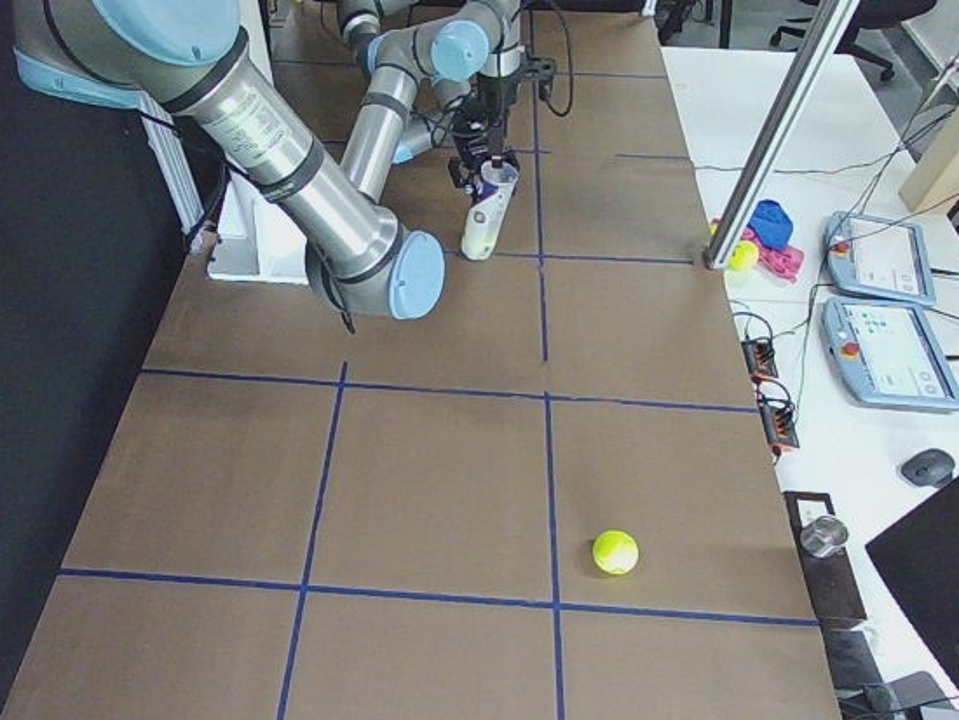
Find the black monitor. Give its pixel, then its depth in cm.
(931, 560), 88.6 cm
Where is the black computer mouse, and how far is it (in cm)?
(926, 466), 124.2 cm
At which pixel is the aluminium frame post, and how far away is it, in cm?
(818, 44), 103.3 cm
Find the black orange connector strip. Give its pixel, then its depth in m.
(778, 419), 1.288 m
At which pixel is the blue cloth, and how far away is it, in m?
(771, 224), 1.669 m
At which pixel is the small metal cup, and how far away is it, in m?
(823, 536), 1.086 m
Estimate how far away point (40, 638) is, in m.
0.980
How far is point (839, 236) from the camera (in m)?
1.618
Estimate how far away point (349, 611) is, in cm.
100.4
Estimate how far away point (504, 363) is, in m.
1.288
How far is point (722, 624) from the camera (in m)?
0.990
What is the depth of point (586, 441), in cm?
118.3
